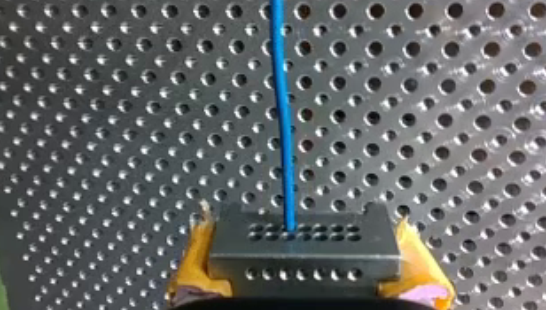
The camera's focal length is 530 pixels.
the spot at (169, 170) observed depth (millimetres) = 362
the spot at (243, 252)–the spot at (272, 193) distance (millimetres) = 232
farthest of the spot at (394, 82) and the spot at (272, 193) = spot at (272, 193)
the spot at (309, 275) depth (from camera) (millimetres) = 114
